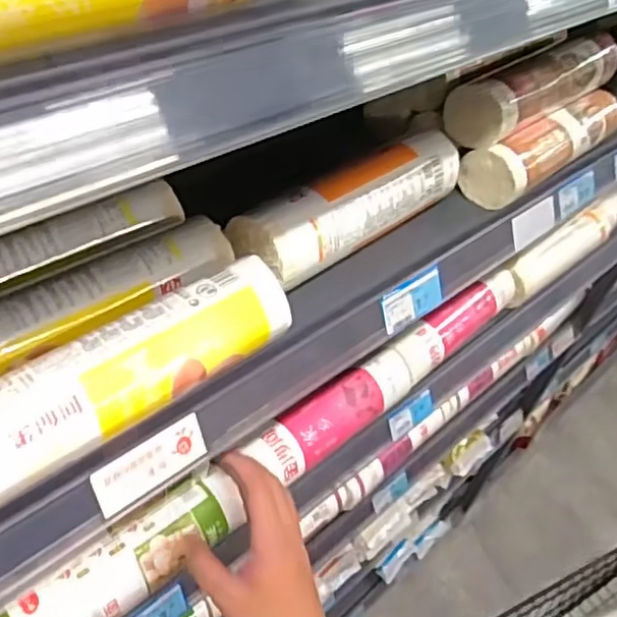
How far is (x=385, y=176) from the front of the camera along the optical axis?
0.558 m

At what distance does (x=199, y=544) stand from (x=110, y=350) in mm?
215

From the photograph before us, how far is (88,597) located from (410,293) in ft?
1.199

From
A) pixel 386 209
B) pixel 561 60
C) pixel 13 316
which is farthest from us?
pixel 561 60

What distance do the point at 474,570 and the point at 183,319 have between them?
1.675 m

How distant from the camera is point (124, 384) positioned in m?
0.377

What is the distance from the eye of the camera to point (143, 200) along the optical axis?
1.621 feet

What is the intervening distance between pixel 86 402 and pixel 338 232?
0.244m

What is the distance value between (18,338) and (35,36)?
221 millimetres

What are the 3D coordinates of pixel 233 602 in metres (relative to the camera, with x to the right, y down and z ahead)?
(-0.056, 0.216, 0.487)

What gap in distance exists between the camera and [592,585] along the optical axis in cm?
113.5

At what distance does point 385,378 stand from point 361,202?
261mm

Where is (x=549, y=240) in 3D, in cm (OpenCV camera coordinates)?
(32.9, -9.4, 93.0)

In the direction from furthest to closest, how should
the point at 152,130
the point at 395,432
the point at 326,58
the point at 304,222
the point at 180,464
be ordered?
the point at 395,432 → the point at 304,222 → the point at 180,464 → the point at 326,58 → the point at 152,130

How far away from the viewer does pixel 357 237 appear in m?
0.539

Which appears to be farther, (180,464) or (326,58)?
(180,464)

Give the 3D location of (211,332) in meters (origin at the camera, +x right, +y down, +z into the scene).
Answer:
(-0.063, 0.015, 0.417)

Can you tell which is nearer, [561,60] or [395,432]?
[561,60]

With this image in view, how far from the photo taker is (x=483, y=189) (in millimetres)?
651

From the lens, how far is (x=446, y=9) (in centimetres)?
37.6

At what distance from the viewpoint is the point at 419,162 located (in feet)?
1.918

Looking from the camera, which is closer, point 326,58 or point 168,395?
point 326,58

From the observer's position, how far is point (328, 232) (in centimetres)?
51.3
